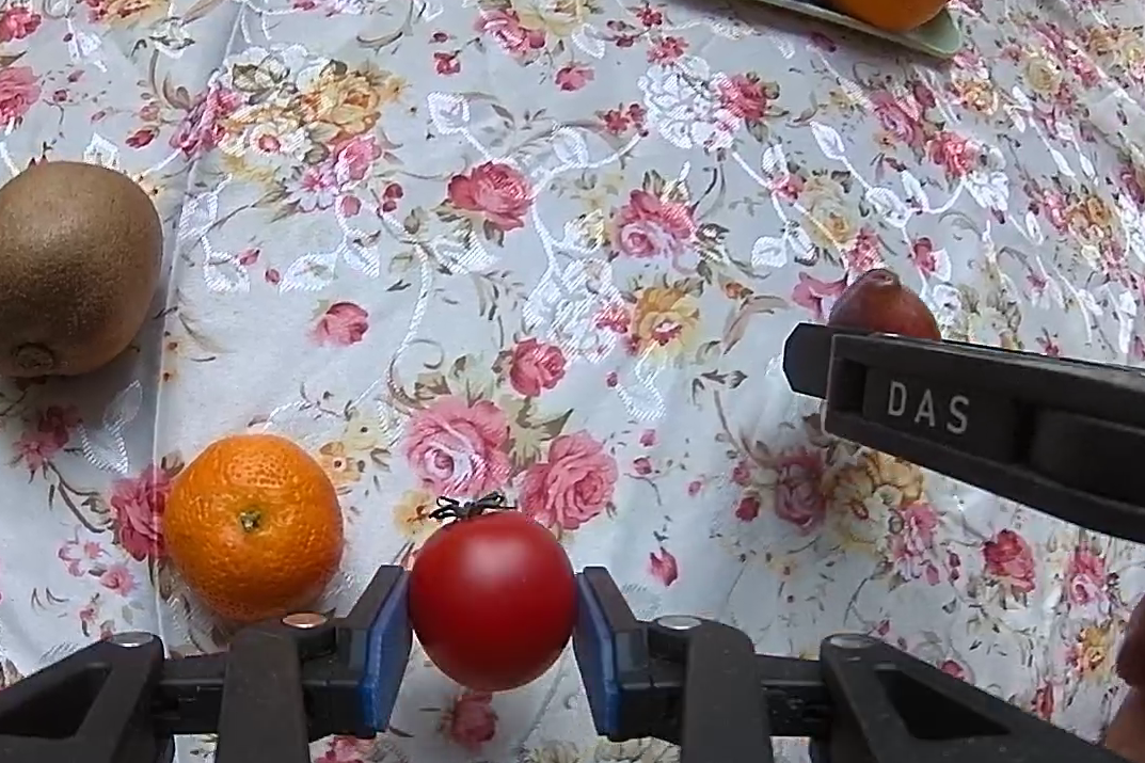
Of the kiwi at (56,284) and the red tomato at (489,583), the smaller one in real life is the red tomato.
the depth move for the red tomato at (489,583) to reach the flowery cloth at (506,207), relative to the camera, is farther
For the kiwi at (56,284) versus the small orange at (252,525) in the camera frame, the vertical direction is up.
Along the image's vertical axis, the kiwi at (56,284) is displaced from the red tomato at (489,583) in this direction: up.
Measured along the camera's axes, the move that sends the flowery cloth at (506,207) to where the kiwi at (56,284) is comes to 0.098 m left, 0.032 m down and 0.078 m back.
The side of the image the red tomato at (489,583) must move toward to reach the kiwi at (56,284) is the left.
